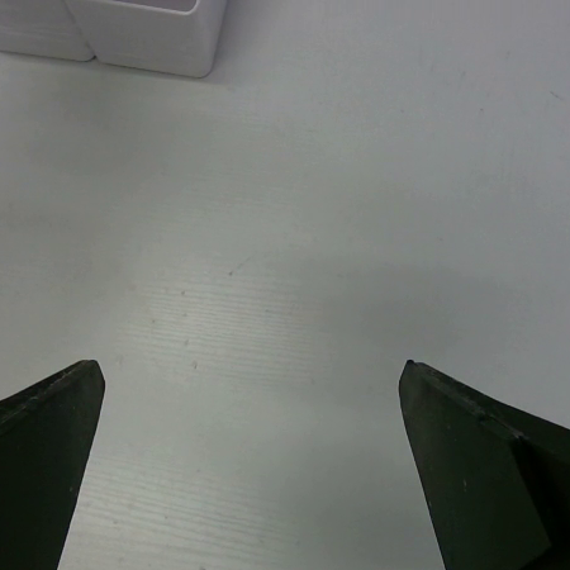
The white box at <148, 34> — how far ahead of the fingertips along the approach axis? The white box at <148, 34>: 274 mm.
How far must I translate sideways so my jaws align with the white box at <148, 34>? It's 69 mm to the left.
